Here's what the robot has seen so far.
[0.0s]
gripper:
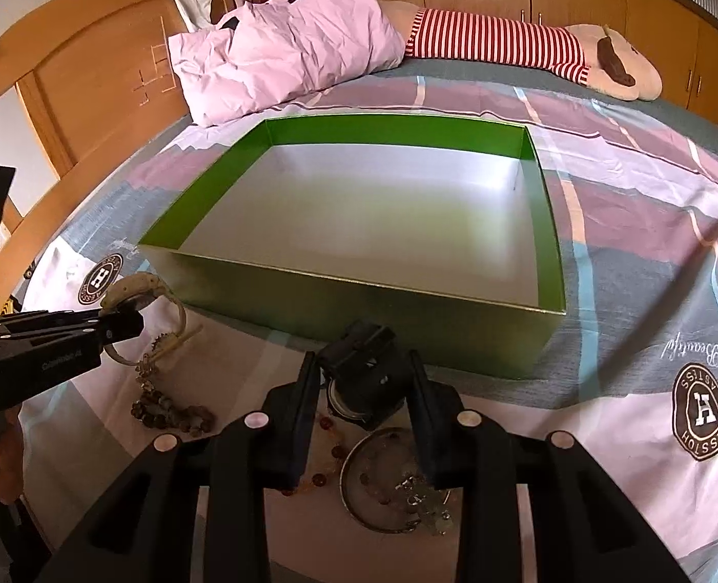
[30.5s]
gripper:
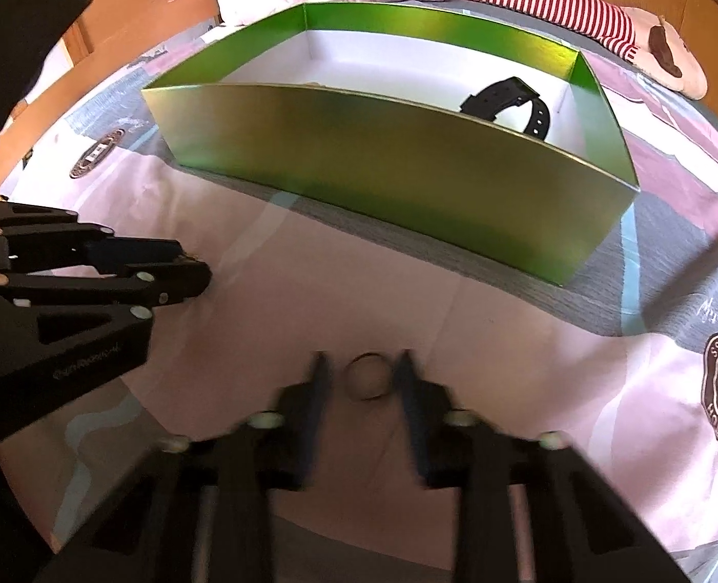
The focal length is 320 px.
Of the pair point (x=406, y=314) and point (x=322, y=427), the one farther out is point (x=406, y=314).
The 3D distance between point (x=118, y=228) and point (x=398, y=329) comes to 20.3 centimeters.
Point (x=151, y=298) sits 10.2 centimeters from the camera.
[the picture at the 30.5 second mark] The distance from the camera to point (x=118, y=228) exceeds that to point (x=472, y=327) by 4.3 centimeters.
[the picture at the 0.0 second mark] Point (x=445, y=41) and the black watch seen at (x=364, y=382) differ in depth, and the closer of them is the black watch seen at (x=364, y=382).
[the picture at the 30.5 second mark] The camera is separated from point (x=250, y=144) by 14.9 centimeters.
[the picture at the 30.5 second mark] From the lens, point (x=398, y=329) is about 13.4 centimeters away.
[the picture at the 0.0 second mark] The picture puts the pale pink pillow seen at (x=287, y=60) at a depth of 49.4 centimeters.
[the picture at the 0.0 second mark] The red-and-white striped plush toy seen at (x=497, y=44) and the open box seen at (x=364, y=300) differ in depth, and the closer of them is the open box.
